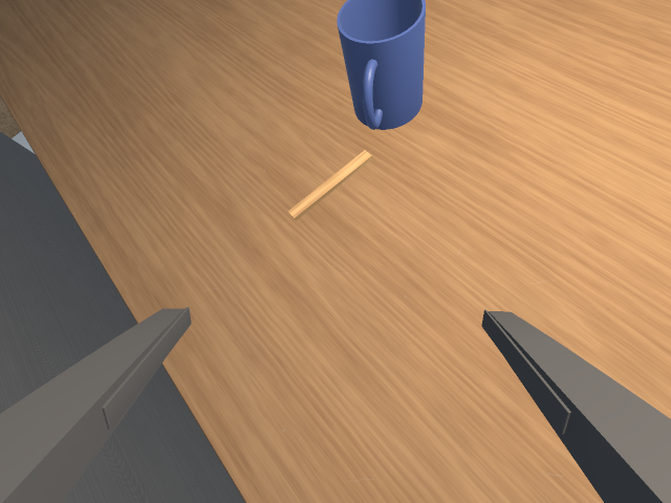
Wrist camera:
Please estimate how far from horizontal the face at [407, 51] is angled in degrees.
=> 90°
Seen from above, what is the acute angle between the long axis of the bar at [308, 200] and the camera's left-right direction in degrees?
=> 39°
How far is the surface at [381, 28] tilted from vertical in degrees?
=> 0°
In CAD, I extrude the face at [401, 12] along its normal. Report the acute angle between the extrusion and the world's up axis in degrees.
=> 90°
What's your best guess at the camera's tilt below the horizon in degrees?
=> 64°
